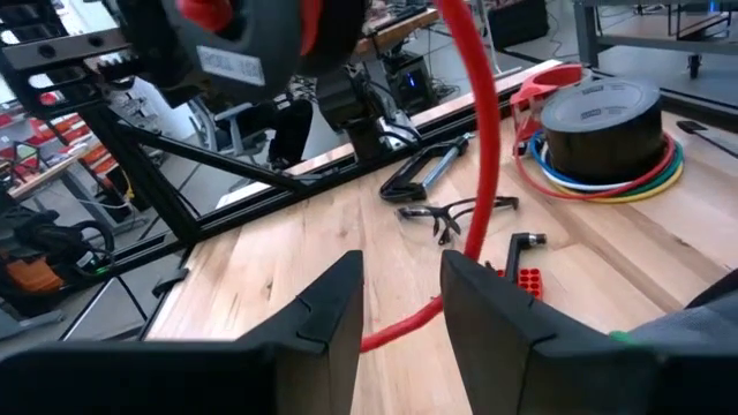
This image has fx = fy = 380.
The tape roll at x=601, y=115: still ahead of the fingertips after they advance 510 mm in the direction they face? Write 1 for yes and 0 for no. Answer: 0
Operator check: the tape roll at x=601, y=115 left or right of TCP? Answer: right
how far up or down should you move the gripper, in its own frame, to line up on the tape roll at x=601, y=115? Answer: up by 8 mm
